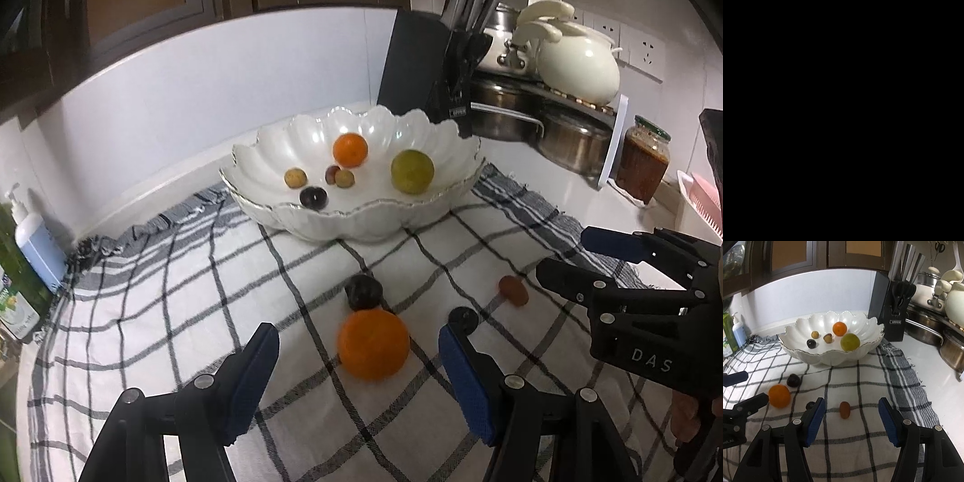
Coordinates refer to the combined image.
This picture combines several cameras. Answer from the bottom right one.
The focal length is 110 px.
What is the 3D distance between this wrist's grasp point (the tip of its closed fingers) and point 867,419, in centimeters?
6.3

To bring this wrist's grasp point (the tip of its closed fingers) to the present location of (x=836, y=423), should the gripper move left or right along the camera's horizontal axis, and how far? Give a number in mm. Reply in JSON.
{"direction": "left", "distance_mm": 23}

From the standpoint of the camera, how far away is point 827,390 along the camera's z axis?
8.30 inches

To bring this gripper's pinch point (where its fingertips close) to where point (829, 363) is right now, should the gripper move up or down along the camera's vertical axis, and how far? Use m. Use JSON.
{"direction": "up", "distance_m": 0.040}

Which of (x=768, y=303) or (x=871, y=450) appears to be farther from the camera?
(x=768, y=303)

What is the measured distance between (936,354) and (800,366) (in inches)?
16.82

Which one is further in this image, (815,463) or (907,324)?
(907,324)

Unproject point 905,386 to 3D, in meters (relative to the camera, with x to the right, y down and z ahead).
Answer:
(0.126, 0.050, 0.205)

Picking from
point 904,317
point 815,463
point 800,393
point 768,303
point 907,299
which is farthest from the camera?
point 768,303

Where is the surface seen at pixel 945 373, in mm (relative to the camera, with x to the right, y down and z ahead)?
(285, 29, 226)

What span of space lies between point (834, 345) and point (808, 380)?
13.6 cm

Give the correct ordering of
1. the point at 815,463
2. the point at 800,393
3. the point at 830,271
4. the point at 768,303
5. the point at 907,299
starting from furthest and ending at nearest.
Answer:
the point at 768,303
the point at 830,271
the point at 907,299
the point at 800,393
the point at 815,463

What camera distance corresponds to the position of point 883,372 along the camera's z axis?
0.790 ft

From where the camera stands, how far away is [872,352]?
0.302m

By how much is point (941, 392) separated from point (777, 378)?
1.273ft

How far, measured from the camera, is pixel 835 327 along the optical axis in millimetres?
350

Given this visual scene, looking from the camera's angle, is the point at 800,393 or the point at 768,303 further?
the point at 768,303

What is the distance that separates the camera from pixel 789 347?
0.866 ft

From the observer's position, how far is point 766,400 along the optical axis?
120 millimetres

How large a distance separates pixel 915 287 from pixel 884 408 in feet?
1.036

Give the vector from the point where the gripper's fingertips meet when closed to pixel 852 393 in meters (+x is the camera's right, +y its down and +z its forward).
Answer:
(0.006, 0.014, 0.077)

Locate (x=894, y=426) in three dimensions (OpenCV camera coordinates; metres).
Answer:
(0.036, 0.047, 0.067)

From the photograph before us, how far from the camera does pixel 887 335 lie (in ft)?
1.110

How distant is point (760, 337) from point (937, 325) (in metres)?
0.717

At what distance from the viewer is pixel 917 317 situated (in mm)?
327

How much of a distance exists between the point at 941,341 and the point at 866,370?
30.7cm

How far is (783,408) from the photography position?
179 millimetres
